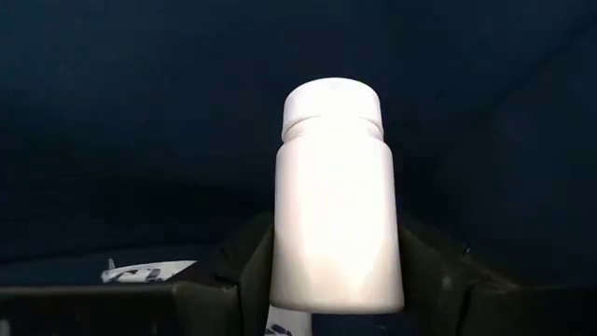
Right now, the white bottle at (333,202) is 25 millimetres from the gripper tips.
